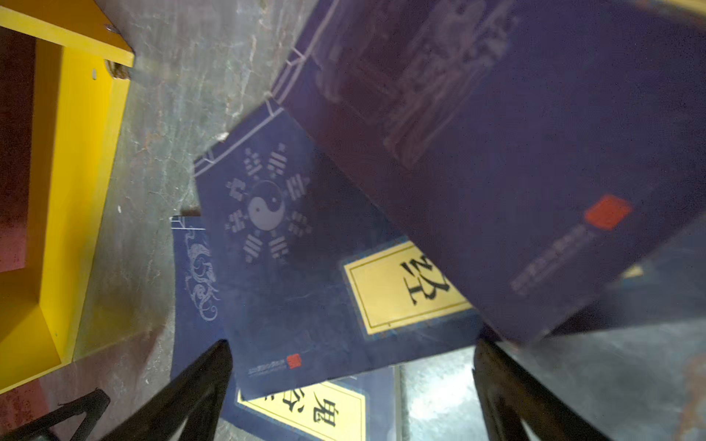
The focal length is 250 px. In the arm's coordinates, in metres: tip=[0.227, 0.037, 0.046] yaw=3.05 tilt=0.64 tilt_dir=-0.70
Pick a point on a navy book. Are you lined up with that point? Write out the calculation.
Navy book: at (513, 121)
Spot straight below the gripper: (362, 337)
Error right in the picture ≈ 0.049 m
Error up in the picture ≈ 0.078 m
Picture right, in the arm's axes = (cos(yaw), sin(yaw)) = (cos(3.05), sin(3.05)) = (-0.996, 0.091)
Picture up, in the arm's axes = (-sin(yaw), cos(yaw)) = (-0.091, -0.996)
Move = error right * picture right + error up * picture up = 0.049 * (-0.996, 0.091) + 0.078 * (-0.091, -0.996) = (-0.056, -0.073) m
New position = tip + move = (0.227, 0.037) + (-0.056, -0.073) = (0.171, -0.036) m
Length of the move = sqrt((-0.056)^2 + (-0.073)^2) = 0.092 m
Lined up (within 0.02 m)? 0.092 >= 0.02, so no
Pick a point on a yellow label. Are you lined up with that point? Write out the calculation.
Yellow label: at (403, 291)
Spot straight below the gripper: (362, 337)
Error right in the picture ≈ 0.016 m
Error up in the picture ≈ 0.022 m
Picture right, in the arm's axes = (cos(yaw), sin(yaw)) = (cos(3.05), sin(3.05)) = (-0.996, 0.091)
Picture up, in the arm's axes = (-sin(yaw), cos(yaw)) = (-0.091, -0.996)
Move = error right * picture right + error up * picture up = 0.016 * (-0.996, 0.091) + 0.022 * (-0.091, -0.996) = (-0.018, -0.020) m
New position = tip + move = (0.227, 0.037) + (-0.018, -0.020) = (0.209, 0.017) m
Length of the move = sqrt((-0.018)^2 + (-0.020)^2) = 0.027 m
Lined up (within 0.02 m)? 0.027 >= 0.02, so no
